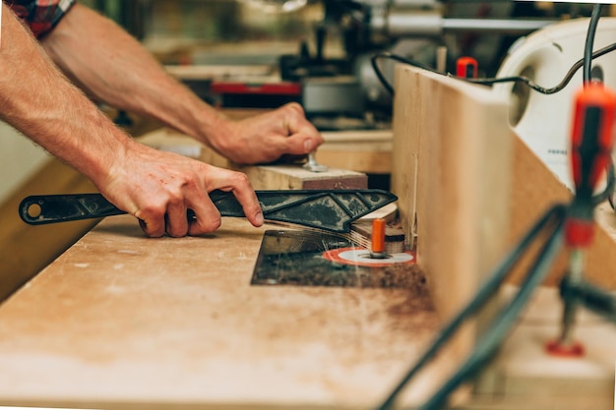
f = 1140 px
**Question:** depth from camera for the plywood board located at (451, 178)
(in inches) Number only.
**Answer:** 34.3

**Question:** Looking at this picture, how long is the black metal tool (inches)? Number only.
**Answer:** 15.1

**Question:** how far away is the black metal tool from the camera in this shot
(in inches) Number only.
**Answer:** 45.3

